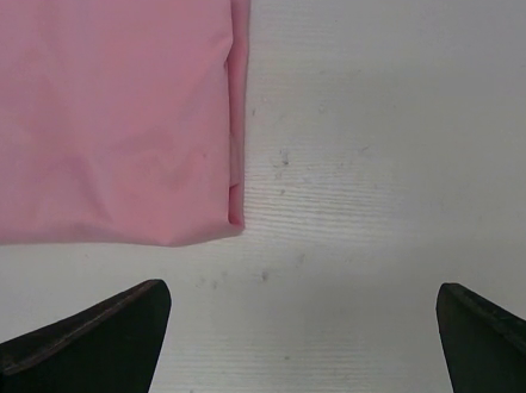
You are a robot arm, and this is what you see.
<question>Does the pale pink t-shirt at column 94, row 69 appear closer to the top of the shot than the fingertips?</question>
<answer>yes</answer>
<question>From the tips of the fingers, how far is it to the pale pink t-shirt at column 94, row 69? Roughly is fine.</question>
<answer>0.27 meters</answer>
